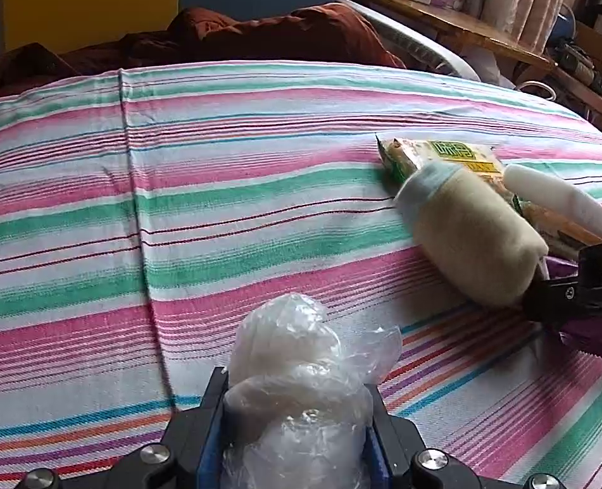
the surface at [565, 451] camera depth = 12 centimetres
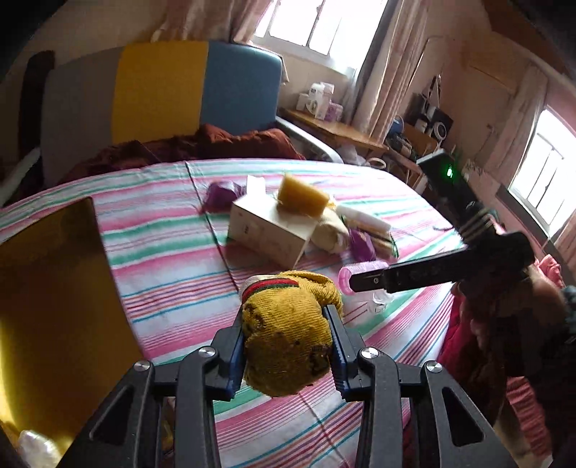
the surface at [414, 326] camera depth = 25 centimetres
